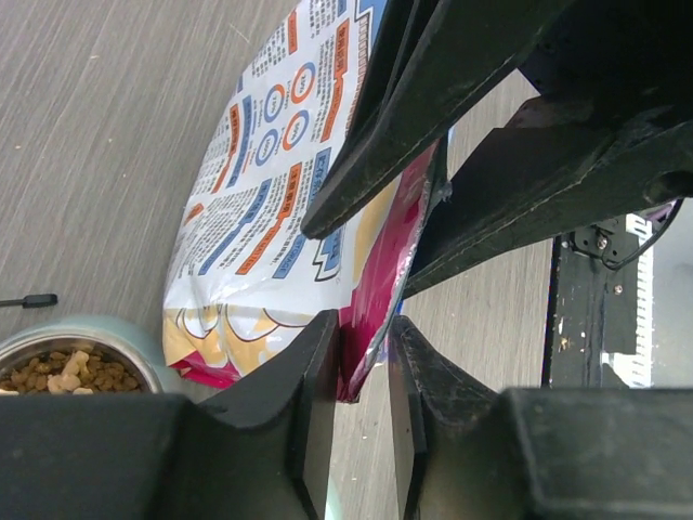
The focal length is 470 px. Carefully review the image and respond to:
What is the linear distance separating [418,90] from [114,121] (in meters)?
0.417

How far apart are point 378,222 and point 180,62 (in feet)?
1.328

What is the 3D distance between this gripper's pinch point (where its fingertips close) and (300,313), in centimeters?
3.4

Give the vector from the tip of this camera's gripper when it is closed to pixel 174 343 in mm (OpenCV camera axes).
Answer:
(-97, 27, 108)

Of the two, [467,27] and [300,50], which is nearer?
[467,27]

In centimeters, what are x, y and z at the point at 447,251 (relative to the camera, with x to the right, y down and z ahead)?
(2.6, -0.2, 12.0)

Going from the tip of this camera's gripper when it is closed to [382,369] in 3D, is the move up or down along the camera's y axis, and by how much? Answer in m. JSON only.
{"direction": "down", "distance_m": 0.083}

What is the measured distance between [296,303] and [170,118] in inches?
13.28

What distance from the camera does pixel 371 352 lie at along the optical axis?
11.9 centimetres

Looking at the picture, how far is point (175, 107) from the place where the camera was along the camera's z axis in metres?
0.450

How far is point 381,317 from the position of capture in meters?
0.116

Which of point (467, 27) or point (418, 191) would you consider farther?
point (418, 191)

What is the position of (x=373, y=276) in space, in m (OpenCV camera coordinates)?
(0.008, 0.005, 0.132)

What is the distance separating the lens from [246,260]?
8.89 inches

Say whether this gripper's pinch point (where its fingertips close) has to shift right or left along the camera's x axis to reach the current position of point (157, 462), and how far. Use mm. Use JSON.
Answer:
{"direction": "left", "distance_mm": 17}

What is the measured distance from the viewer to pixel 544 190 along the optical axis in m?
0.100

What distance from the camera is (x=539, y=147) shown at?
0.364ft

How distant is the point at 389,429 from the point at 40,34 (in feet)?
1.571

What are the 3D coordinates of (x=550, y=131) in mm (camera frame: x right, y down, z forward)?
(50, -31, 112)

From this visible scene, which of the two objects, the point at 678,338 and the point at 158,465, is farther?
the point at 678,338

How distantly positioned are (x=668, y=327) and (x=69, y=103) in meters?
0.667

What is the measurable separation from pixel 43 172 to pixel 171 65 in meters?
0.153

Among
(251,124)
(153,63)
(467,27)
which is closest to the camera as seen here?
(467,27)

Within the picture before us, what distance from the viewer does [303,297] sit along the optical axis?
0.180 meters

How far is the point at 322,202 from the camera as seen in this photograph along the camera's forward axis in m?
0.123

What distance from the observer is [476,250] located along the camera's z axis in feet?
0.388

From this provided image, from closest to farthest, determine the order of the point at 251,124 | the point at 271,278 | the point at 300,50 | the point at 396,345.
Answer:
the point at 396,345 → the point at 271,278 → the point at 300,50 → the point at 251,124
